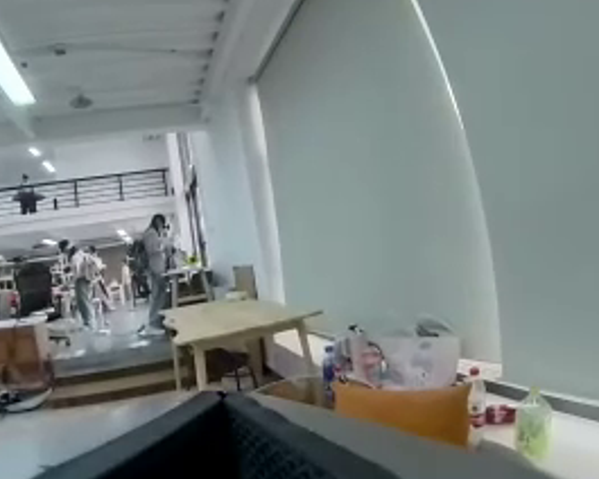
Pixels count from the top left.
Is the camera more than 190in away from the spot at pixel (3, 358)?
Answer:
no
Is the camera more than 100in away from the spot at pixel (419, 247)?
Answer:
no
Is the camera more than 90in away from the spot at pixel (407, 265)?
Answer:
no
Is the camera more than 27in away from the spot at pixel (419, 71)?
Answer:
yes
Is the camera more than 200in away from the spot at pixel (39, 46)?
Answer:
no
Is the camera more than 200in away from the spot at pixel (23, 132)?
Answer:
no
